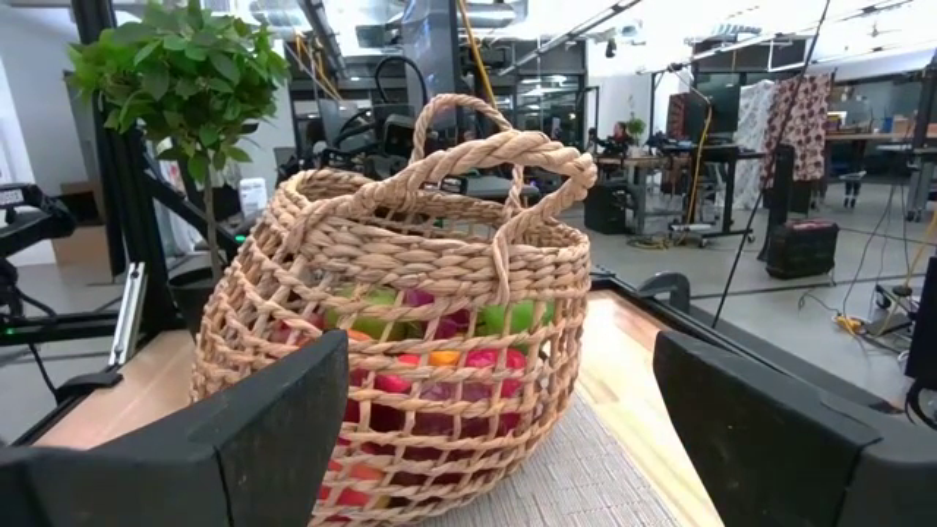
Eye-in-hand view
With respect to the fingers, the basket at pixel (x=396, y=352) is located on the left.
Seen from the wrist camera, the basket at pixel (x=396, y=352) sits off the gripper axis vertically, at 8.3 centimeters down.
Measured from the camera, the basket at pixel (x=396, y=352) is 26.6 centimeters away.
